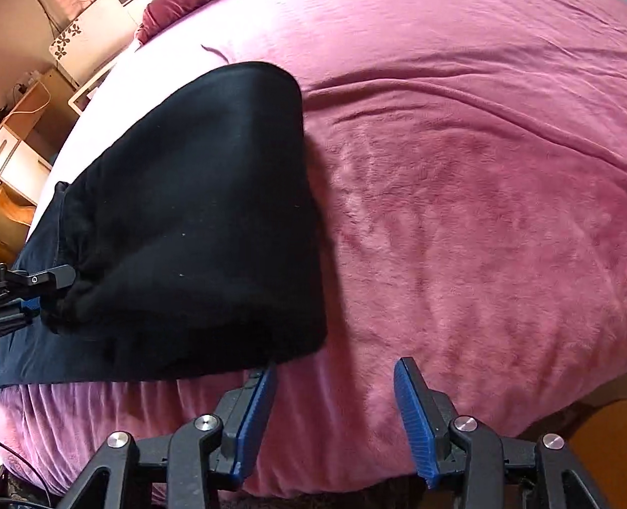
Q: Relative to the camera, is the surface at (567, 146) farther off than the surface at (352, 458)? Return a boolean.
A: true
Q: Relative to the camera, is the surface at (248, 156) farther off than the surface at (348, 118)? Return a boolean.
A: false
Q: Relative to the camera, is the surface at (527, 318) farther off than the pink bed cover near (487, 159)? Return a boolean.
A: false
